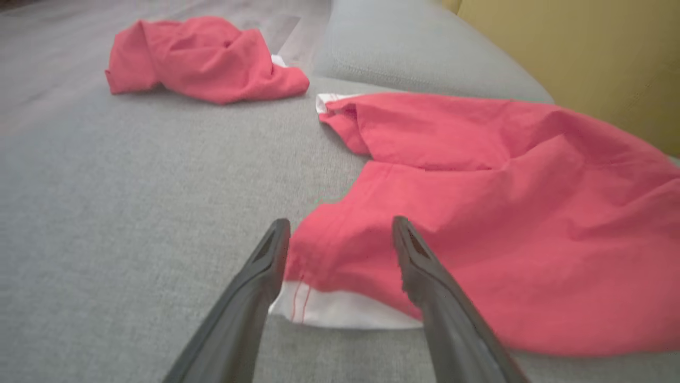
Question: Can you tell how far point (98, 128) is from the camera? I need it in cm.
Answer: Somewhere near 20.8 cm.

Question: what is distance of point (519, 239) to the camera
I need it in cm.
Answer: It's roughly 16.8 cm from the lens.

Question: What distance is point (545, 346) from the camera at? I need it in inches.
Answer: 5.0 in.

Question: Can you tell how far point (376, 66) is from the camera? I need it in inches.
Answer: 20.0 in, roughly.

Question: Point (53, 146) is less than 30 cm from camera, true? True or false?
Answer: True.

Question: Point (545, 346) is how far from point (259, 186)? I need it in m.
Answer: Around 0.189 m, point to point.

